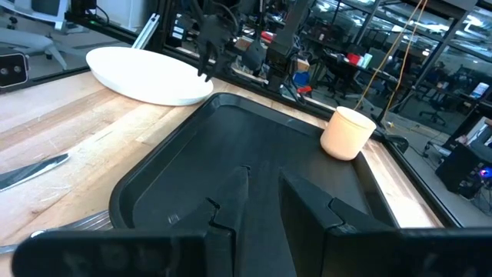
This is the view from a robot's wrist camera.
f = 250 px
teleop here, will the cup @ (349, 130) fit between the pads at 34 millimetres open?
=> No
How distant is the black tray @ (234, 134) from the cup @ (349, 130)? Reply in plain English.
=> 228 millimetres or so.
